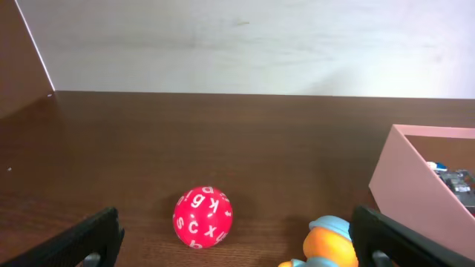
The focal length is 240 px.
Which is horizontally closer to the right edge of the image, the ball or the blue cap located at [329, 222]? the blue cap
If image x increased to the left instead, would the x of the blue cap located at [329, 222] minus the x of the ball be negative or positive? negative
